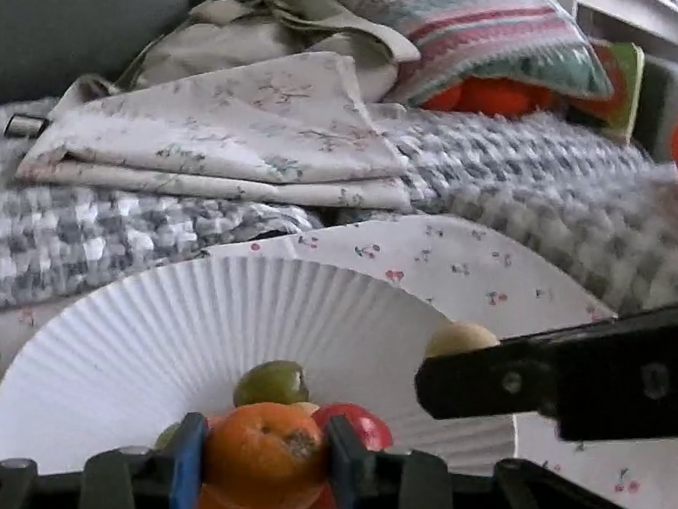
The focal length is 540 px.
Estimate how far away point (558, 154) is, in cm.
56.0
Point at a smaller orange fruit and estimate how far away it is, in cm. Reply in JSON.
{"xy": [264, 459], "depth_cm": 12.4}
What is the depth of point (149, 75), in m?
0.606
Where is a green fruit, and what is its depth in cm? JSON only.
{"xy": [280, 380], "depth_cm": 24.3}
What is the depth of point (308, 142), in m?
0.473
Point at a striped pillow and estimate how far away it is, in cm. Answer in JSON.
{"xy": [474, 17], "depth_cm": 54.9}
